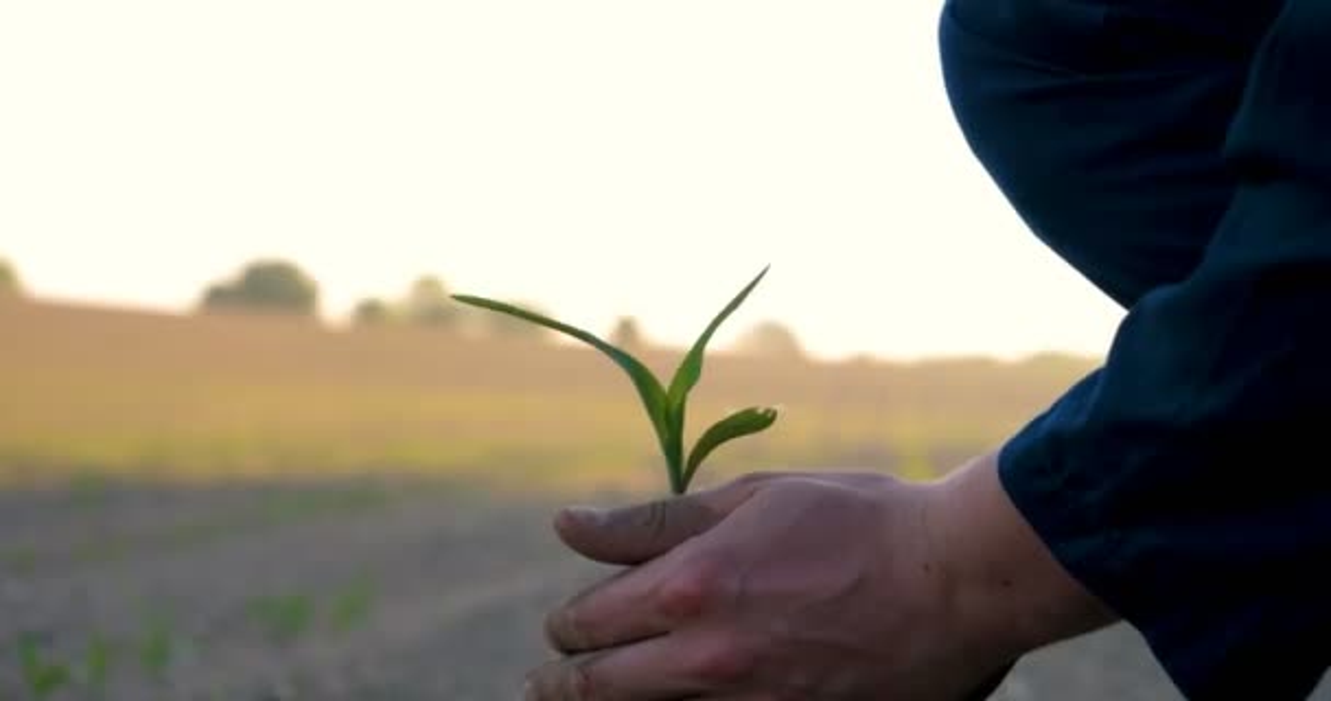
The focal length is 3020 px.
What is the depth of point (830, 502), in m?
0.941
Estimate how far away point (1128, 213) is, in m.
0.998
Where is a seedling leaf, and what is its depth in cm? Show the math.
Location: (616, 353)
Edge pixels: (456, 294), (677, 439)
Size in pixels = √((677 - 456)² + (439 - 294)²) = 264 px
Physical size ≈ 9.0 cm
Distance from the camera = focal length × physical size / size in pixels = 3020 × 9.0 / 264 = 103.0 cm
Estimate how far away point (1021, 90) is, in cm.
102.8
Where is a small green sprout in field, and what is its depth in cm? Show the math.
Location: (664, 395)
Edge pixels: (456, 294), (749, 434)
Size in pixels = √((749 - 456)² + (434 - 294)²) = 325 px
Physical size ≈ 11.0 cm
Distance from the camera = focal length × physical size / size in pixels = 3020 × 11.0 / 325 = 102.2 cm
